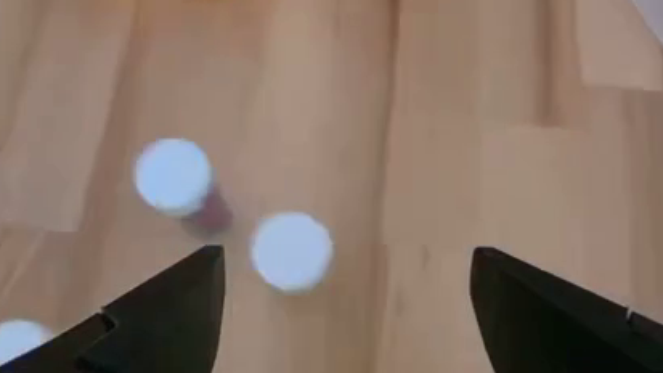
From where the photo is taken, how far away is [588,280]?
0.238 meters

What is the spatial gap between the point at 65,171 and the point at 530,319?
22.6cm

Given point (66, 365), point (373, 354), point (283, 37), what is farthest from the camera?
point (283, 37)

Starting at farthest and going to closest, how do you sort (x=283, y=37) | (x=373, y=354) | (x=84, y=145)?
(x=283, y=37)
(x=84, y=145)
(x=373, y=354)

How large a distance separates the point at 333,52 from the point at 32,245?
6.73 inches

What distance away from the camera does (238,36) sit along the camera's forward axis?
10.51 inches

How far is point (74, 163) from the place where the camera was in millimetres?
244

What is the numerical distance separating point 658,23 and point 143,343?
29.8 centimetres

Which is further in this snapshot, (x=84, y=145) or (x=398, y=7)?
(x=398, y=7)

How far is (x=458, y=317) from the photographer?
231 mm

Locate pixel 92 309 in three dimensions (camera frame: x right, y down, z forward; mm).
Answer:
(-106, 54, 226)

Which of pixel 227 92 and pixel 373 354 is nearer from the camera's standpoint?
pixel 373 354

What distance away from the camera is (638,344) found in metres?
0.067

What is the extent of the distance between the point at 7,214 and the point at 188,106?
0.323ft

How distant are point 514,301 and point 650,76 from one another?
232 millimetres

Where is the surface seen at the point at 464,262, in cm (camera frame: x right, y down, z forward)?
(5.9, 3.4, 23.8)

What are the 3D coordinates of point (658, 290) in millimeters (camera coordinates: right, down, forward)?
(145, 46, 238)

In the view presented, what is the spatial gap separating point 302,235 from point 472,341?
0.333 ft

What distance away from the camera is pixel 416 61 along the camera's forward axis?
0.266m

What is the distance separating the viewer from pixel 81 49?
0.262 meters

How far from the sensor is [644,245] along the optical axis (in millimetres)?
243

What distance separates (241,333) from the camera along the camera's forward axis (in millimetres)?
226

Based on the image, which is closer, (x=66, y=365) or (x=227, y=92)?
(x=66, y=365)
